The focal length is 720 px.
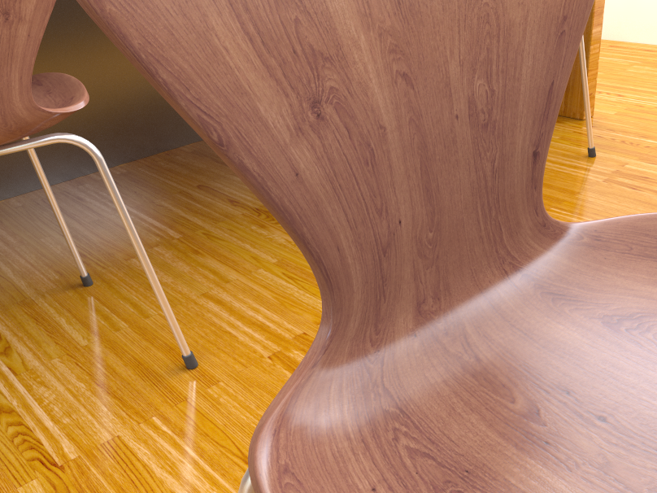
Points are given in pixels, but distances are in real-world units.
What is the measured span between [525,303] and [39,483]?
2.22ft

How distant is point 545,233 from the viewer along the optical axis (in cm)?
47

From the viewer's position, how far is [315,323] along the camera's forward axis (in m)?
1.13

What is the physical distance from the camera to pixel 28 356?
1.11 meters

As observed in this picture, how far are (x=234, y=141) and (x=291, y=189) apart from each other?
0.13 feet

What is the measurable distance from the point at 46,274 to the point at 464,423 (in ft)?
3.82

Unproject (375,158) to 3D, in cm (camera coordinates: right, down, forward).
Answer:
(2, -4, 37)

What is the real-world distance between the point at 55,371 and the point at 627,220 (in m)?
0.86

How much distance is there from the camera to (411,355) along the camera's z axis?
39cm

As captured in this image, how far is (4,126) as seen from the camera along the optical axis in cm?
82

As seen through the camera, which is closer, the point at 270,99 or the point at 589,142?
the point at 270,99

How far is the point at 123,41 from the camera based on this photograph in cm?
27

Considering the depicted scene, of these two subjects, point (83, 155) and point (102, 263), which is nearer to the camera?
point (102, 263)

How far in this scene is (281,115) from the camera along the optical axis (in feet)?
1.06

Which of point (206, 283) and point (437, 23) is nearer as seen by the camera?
point (437, 23)

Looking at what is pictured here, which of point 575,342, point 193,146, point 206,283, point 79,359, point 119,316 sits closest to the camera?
point 575,342

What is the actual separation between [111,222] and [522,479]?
1.36 meters

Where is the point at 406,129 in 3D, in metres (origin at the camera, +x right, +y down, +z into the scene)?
(0.04, -0.06, 0.38)

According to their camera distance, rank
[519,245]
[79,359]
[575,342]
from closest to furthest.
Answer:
[575,342]
[519,245]
[79,359]

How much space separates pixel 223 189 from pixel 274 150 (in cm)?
138

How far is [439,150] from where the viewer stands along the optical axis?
397 millimetres

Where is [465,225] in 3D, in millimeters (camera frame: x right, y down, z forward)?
(80, -12, 419)

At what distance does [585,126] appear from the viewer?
1.91 meters
